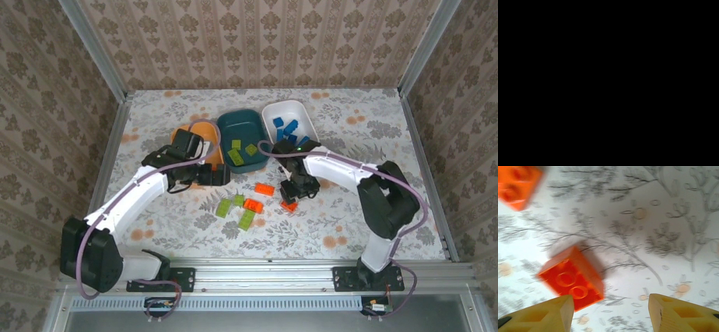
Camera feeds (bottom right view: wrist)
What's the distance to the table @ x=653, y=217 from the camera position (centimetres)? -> Around 10.7 cm.
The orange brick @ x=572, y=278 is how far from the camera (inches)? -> Maybe 4.1 in.
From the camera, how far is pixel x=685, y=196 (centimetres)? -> Depth: 10.0 cm.
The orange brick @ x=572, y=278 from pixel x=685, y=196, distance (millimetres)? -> 106 mm or so.
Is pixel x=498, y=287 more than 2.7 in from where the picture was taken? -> yes
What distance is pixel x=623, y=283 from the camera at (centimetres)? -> About 13.5 cm from the camera.
